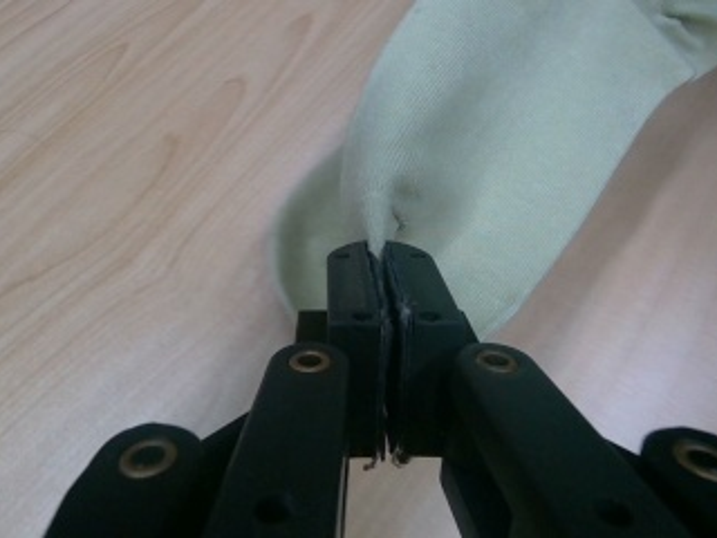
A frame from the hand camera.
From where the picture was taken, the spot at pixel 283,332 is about 0.177m away.
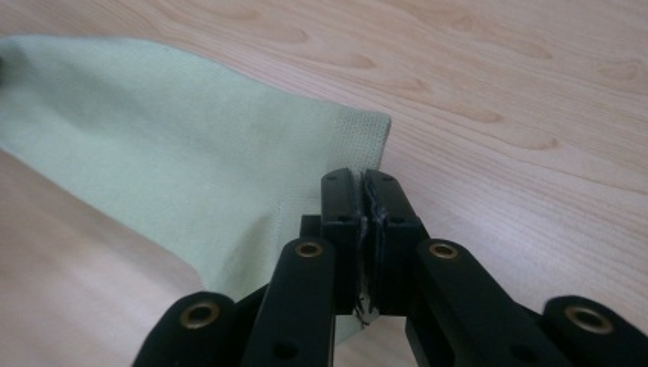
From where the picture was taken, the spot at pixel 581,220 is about 0.175m away.
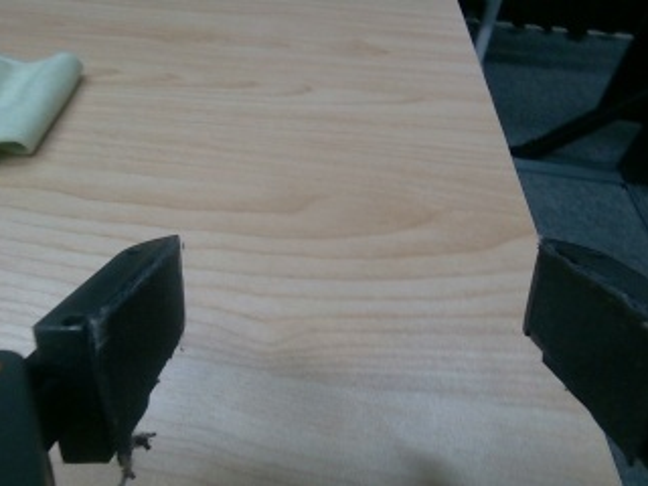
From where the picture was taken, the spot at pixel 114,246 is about 0.165m away.
